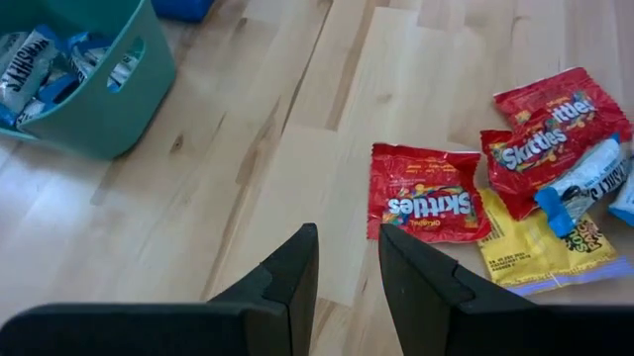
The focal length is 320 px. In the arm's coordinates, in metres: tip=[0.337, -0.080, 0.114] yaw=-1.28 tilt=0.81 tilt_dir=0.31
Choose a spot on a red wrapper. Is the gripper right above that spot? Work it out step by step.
Red wrapper: at (426, 201)
Where the gripper would land: (338, 287)
Error right in the picture ≈ 0.061 m
Error up in the picture ≈ 0.054 m
Picture right, in the arm's axes = (cos(yaw), sin(yaw)) = (cos(-1.28), sin(-1.28)) = (0.287, -0.958)
Picture up, in the arm's axes = (-sin(yaw), cos(yaw)) = (0.958, 0.287)
Move = error right × picture right + error up × picture up = 0.061 × (0.287, -0.958) + 0.054 × (0.958, 0.287) = (0.069, -0.043) m
Goal = tip + move = (0.337, -0.080) + (0.069, -0.043) = (0.406, -0.123) m
Distance to move = √(0.069² + (-0.043)²) = 0.081 m
Lined up (within 0.02 m)? 0.081 ≥ 0.02, so no
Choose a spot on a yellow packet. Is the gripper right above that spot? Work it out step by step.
Yellow packet: at (538, 262)
Where the gripper would land: (338, 287)
Error right in the picture ≈ 0.128 m
Error up in the picture ≈ 0.012 m
Picture right, in the arm's axes = (cos(yaw), sin(yaw)) = (cos(-1.28), sin(-1.28)) = (0.287, -0.958)
Picture up, in the arm's axes = (-sin(yaw), cos(yaw)) = (0.958, 0.287)
Move = error right × picture right + error up × picture up = 0.128 × (0.287, -0.958) + 0.012 × (0.958, 0.287) = (0.048, -0.119) m
Goal = tip + move = (0.337, -0.080) + (0.048, -0.119) = (0.385, -0.199) m
Distance to move = √(0.048² + (-0.119)²) = 0.128 m
Lined up (within 0.02 m)? 0.128 ≥ 0.02, so no
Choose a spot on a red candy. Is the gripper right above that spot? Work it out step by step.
Red candy: at (565, 114)
Where the gripper would land: (338, 287)
Error right in the picture ≈ 0.181 m
Error up in the picture ≈ 0.125 m
Picture right, in the arm's axes = (cos(yaw), sin(yaw)) = (cos(-1.28), sin(-1.28)) = (0.287, -0.958)
Picture up, in the arm's axes = (-sin(yaw), cos(yaw)) = (0.958, 0.287)
Move = error right × picture right + error up × picture up = 0.181 × (0.287, -0.958) + 0.125 × (0.958, 0.287) = (0.172, -0.138) m
Goal = tip + move = (0.337, -0.080) + (0.172, -0.138) = (0.509, -0.218) m
Distance to move = √(0.172² + (-0.138)²) = 0.221 m
Lined up (within 0.02 m)? 0.221 ≥ 0.02, so no
